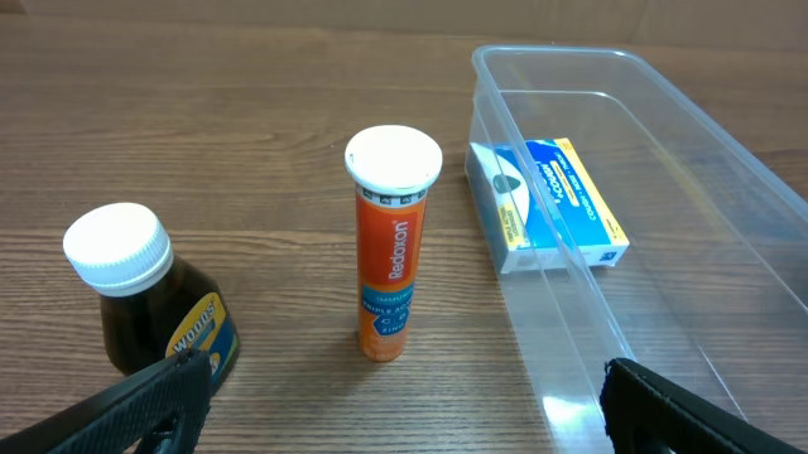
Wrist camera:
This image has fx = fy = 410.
Advance the TCP 14 cm along its approach direction: would it remain short of the dark bottle near 164,309? Yes or no?

No.

Q: in the gripper's frame, how should the end effector translate to align with the white cap near 116,245, in cm? Number only. Use signs: + is right and down.

[-9.7, -0.7]

need to line the fingers up with the dark bottle near 164,309, which way, left or right?

left

Does the container near 695,309 lie left or right of the jaws?

right

Is the gripper going to be short of the container near 695,309 even after moving 20 cm in the direction it points? Yes or no?

No.

